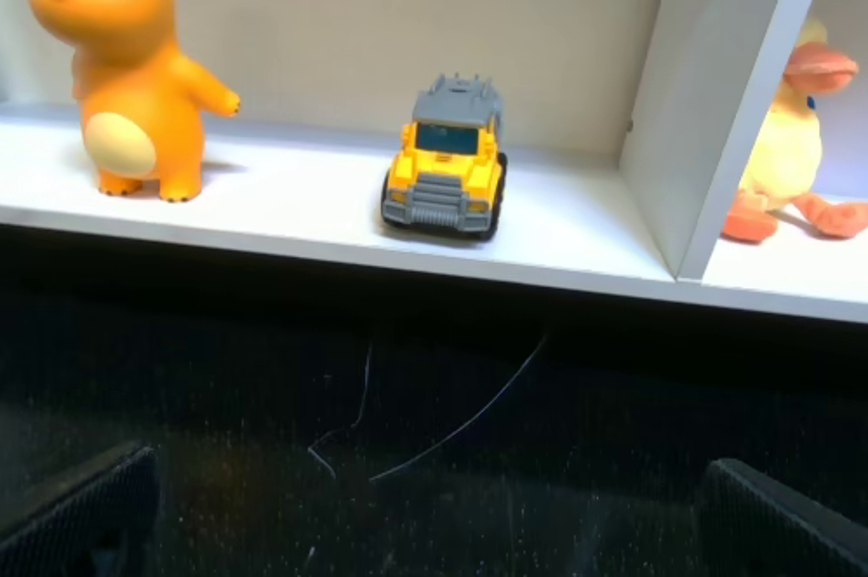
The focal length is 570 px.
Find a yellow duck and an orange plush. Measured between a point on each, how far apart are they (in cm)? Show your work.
Yellow duck: pixel (785, 146), depth ≈ 32.2 cm
Orange plush: pixel (141, 94), depth ≈ 29.9 cm
Gap in the image plane ≈ 36.1 cm
Depth gap = 32.2 - 29.9 = 2.3 cm
Distance = √(gap in the image plane² + depth gap²) = √(36.1² + 2.3²) = 36.2 cm
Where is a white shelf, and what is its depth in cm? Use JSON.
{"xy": [585, 261], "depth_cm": 29.9}
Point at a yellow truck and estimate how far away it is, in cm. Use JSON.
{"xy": [449, 159], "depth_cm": 28.4}
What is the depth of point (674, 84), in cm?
32.3
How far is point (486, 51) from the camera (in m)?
0.413
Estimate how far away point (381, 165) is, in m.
0.398
